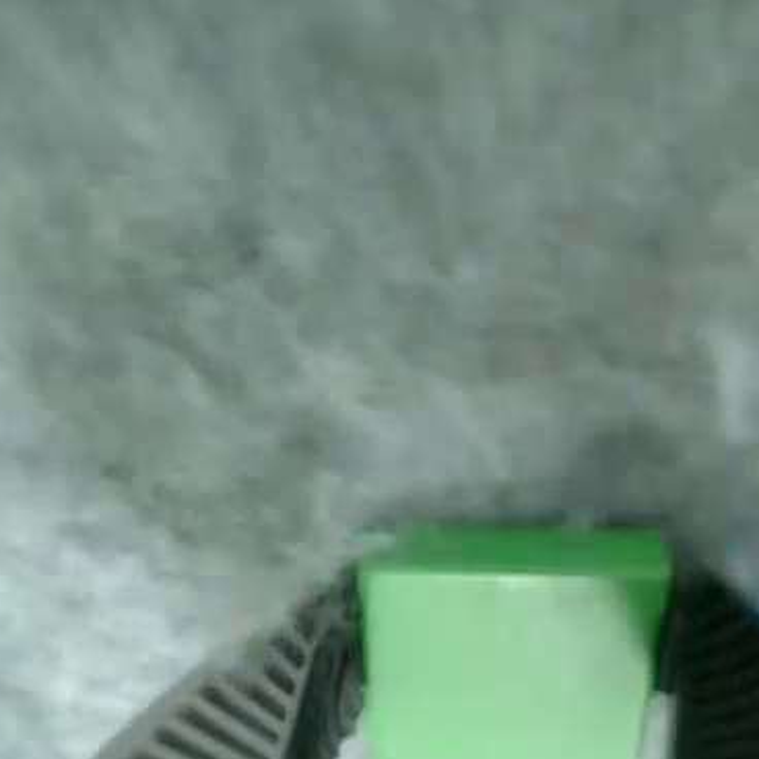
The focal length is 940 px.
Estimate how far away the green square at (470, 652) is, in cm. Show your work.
True span ~ 3.3 cm
Endpoints: (367, 651), (655, 655)
Apparent span = sqrt((655 - 367)**2 + (655 - 651)**2) = 288 px
Depth = focal length * true span / apparent span = 940 * 3.3 / 288 = 10.8 cm
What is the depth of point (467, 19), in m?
0.076
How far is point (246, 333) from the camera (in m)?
0.089
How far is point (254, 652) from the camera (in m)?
0.103
